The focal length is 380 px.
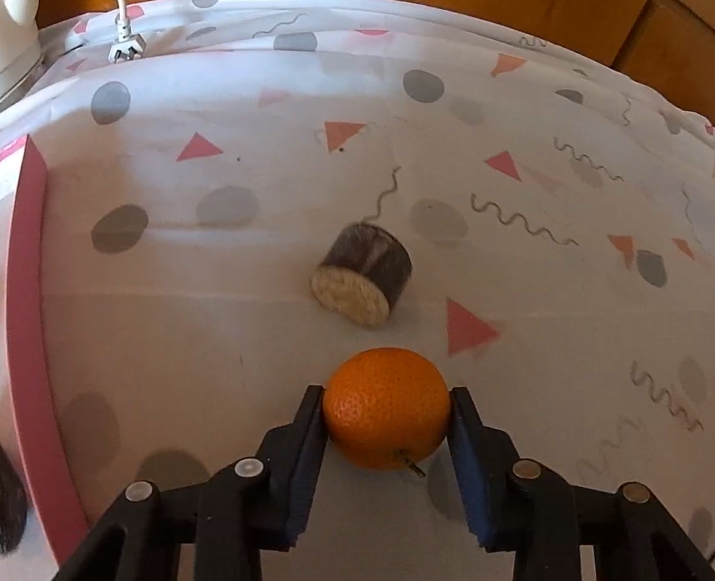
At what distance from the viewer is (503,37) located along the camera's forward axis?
0.308 meters

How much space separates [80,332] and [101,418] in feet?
0.129

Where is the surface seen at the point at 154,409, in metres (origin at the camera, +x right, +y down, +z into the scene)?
(-0.075, 0.042, 0.118)

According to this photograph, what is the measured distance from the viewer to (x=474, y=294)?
0.164m

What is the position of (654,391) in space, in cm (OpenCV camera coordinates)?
(15.6, 5.3, 14.7)

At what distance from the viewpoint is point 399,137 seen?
21.5cm

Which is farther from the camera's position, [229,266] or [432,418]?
[229,266]

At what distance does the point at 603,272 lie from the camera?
0.602 feet

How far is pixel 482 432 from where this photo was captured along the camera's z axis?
85mm

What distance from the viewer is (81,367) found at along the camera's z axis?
0.392ft

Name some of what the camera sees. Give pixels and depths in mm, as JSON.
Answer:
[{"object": "tablecloth", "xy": [572, 299], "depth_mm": 170}]

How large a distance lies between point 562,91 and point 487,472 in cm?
31.4

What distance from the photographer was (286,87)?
223 millimetres

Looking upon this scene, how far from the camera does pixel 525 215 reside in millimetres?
197

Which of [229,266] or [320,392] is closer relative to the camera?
[320,392]

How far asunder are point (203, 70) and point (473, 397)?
25.1 cm

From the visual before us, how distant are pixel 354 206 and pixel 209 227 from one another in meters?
0.071

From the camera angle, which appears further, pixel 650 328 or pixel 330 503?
pixel 650 328
